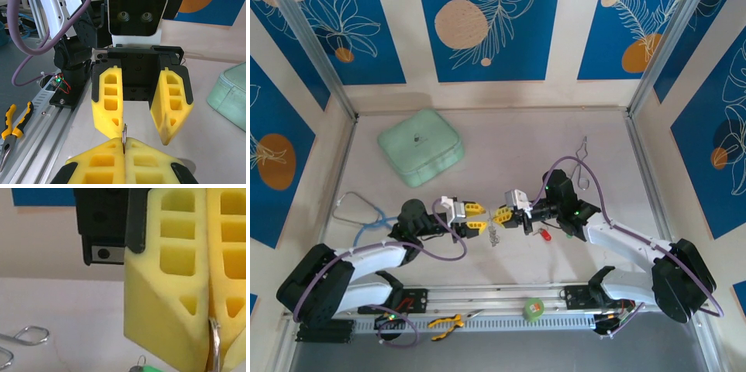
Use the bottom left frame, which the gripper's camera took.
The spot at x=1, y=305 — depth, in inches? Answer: The spot at x=1, y=305 has a depth from the camera of 23.8in.
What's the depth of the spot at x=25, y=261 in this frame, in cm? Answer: Looking through the camera, the spot at x=25, y=261 is about 79.4cm away.
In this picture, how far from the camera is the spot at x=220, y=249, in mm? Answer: The camera sees the spot at x=220, y=249 at a depth of 105mm.
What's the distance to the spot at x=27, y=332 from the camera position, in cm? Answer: From where the picture was taken, the spot at x=27, y=332 is about 51.4cm away.
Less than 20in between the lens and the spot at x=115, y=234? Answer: Yes.
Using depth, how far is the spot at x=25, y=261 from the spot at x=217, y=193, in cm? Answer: The estimated distance from the spot at x=217, y=193 to the spot at x=25, y=261 is 71.8cm.
